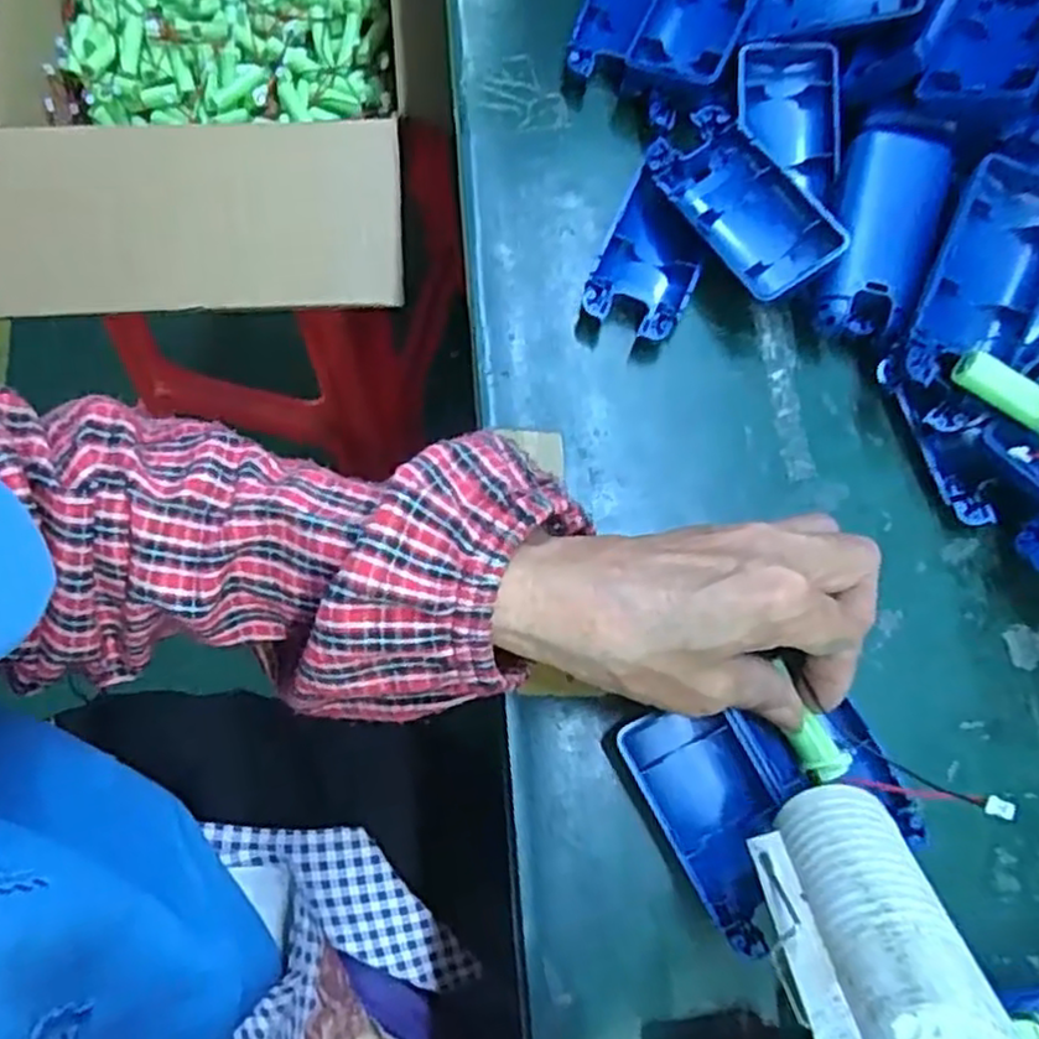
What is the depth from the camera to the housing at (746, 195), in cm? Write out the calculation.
Edge pixels: (661, 137), (799, 289)
Real size across the line of sight ≈ 8.9 cm
Size in pixels = √((799 − 661)² + (289 − 137)²) = 205 px
Focal length ≈ 830 px
Distance from the camera = focal length × real size / size in pixels = 830 × 8.9 / 205 = 36.0 cm
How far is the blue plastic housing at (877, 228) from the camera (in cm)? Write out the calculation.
Edge pixels: (910, 120), (855, 338)
Real size across the line of sight ≈ 9.5 cm
Size in pixels = √((910 − 855)² + (338 − 120)²) = 225 px
Distance from the camera = focal length × real size / size in pixels = 830 × 9.5 / 225 = 35.0 cm
